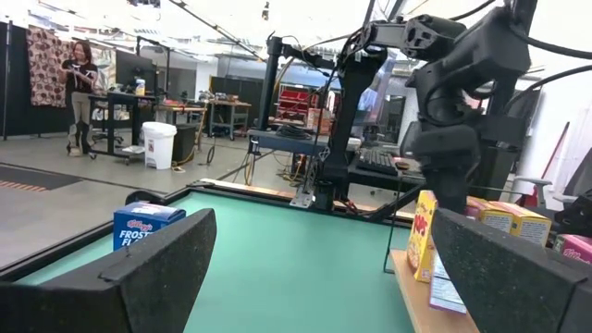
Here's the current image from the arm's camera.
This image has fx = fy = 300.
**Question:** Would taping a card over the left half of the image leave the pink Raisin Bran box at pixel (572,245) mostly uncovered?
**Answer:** yes

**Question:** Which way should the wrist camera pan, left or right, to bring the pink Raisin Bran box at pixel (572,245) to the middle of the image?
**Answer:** right

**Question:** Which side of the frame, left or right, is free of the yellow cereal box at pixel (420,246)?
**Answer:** left

